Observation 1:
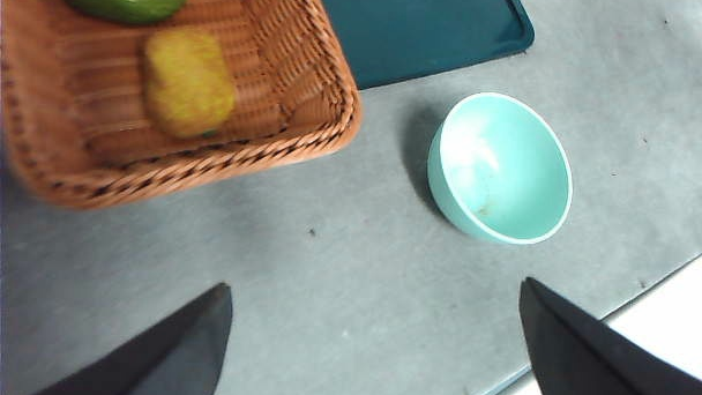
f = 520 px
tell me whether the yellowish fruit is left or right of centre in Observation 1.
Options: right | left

left

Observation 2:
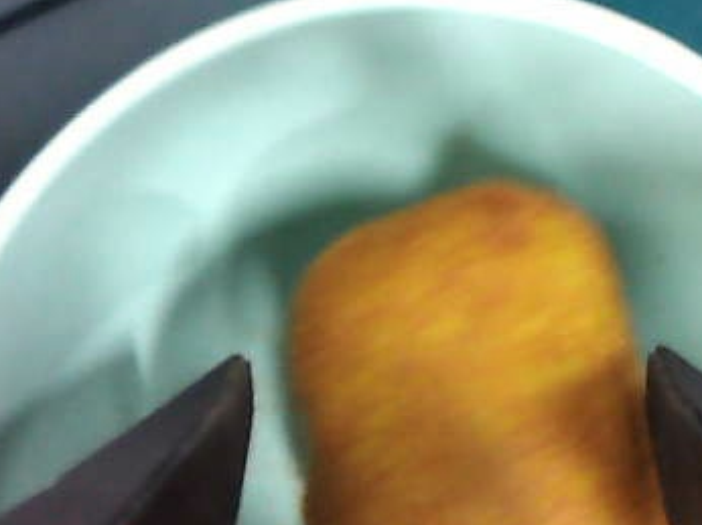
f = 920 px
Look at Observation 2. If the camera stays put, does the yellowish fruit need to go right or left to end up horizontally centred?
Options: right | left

left

